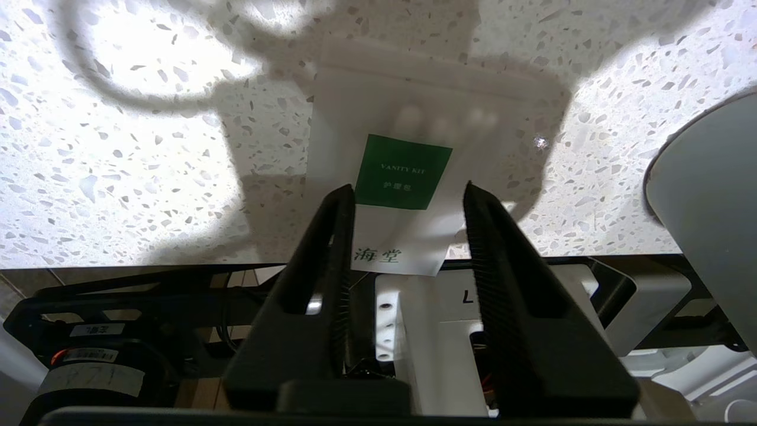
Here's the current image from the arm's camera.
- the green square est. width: 1.2 in
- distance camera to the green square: 5.6 in
